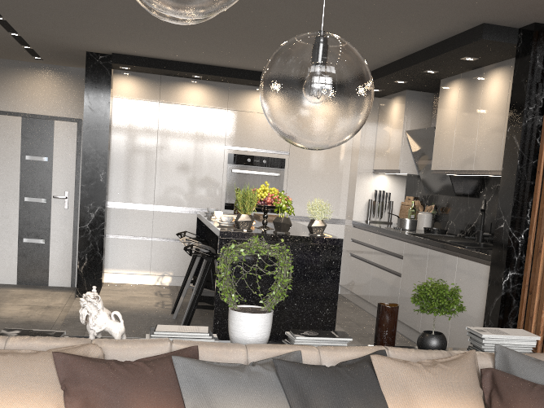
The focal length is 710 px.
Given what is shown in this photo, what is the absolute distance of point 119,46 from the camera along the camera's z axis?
7.06m

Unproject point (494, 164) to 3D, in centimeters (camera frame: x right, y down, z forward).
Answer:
(166, -29, 526)

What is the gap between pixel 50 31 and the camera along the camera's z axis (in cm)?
660

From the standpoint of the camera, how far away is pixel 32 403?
259 cm

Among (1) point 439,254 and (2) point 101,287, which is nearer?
(1) point 439,254

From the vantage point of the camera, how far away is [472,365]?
10.2ft

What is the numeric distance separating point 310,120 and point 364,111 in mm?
118

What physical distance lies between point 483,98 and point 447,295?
248 cm

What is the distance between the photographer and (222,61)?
7317mm

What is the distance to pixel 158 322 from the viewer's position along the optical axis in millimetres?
6125

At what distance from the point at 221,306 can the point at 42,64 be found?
5.02 m

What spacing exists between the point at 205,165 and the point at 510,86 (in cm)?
388

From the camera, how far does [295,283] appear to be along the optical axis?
5.13 metres

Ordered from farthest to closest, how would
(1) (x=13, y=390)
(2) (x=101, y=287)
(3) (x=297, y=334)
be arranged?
(2) (x=101, y=287) → (3) (x=297, y=334) → (1) (x=13, y=390)

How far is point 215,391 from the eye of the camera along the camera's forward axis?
271cm

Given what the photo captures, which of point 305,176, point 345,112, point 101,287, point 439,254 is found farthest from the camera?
point 305,176

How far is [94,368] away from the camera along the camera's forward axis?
2678 mm

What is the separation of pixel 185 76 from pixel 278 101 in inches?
264

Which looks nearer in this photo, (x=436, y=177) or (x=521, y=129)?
(x=521, y=129)

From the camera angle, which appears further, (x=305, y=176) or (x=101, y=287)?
(x=305, y=176)

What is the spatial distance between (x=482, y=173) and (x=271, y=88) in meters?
4.35

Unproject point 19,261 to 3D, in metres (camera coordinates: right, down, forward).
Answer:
(-3.05, 0.72, 8.85)

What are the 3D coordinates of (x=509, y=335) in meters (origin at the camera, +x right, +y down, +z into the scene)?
(1.22, 0.67, 3.54)
